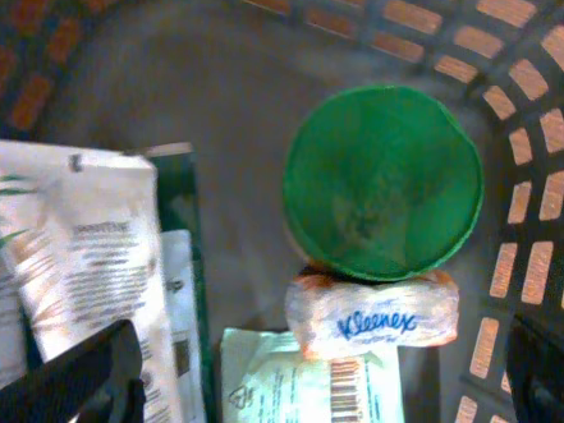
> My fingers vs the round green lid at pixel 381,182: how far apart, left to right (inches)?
right 0.8in
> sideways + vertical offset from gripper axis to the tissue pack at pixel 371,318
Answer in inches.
right 0.6in; down 0.9in
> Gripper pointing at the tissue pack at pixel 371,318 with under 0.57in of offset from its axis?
no
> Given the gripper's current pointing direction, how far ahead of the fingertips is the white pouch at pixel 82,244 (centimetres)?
6.4cm
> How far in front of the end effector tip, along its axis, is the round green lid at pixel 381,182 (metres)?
0.051m
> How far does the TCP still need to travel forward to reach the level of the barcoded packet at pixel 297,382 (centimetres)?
5.5cm
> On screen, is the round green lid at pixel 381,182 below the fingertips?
no
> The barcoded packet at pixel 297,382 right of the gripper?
no
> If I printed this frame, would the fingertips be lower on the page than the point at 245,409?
no
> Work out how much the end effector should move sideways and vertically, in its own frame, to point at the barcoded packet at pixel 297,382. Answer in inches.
left 0.4in; down 3.2in
